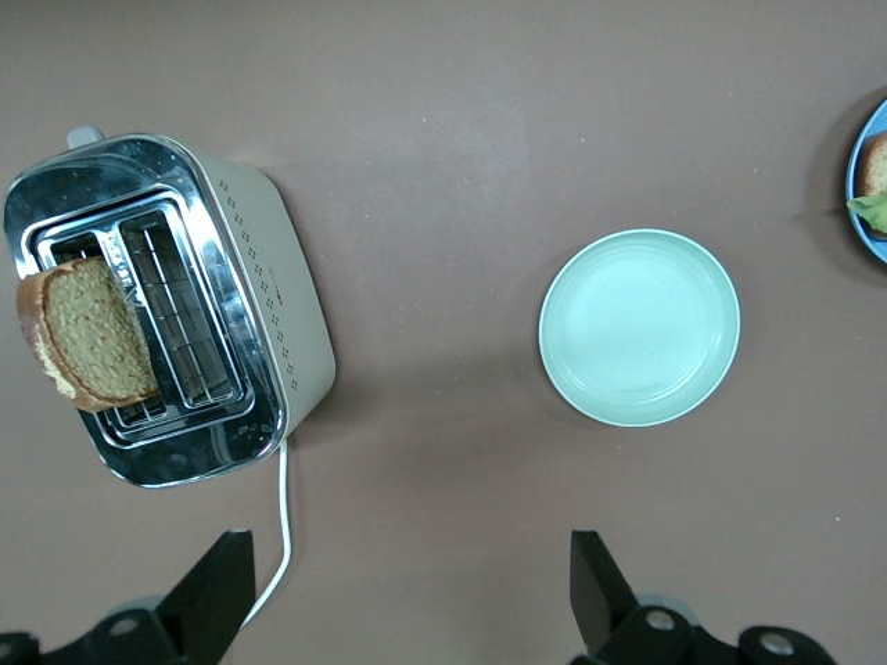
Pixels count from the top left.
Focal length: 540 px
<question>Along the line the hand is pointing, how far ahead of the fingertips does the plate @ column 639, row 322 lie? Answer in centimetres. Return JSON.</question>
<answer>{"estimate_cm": 39.1}</answer>
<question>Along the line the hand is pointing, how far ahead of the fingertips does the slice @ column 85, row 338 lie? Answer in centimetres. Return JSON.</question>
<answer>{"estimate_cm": 19.9}</answer>
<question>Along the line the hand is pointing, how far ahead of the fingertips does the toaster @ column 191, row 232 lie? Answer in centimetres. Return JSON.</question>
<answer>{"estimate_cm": 21.4}</answer>
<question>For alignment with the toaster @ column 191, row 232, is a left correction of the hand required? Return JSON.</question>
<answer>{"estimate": true}</answer>
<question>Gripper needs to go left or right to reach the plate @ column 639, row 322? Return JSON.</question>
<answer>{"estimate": "right"}</answer>
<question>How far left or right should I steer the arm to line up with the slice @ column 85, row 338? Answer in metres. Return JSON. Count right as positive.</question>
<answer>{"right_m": -0.235}</answer>
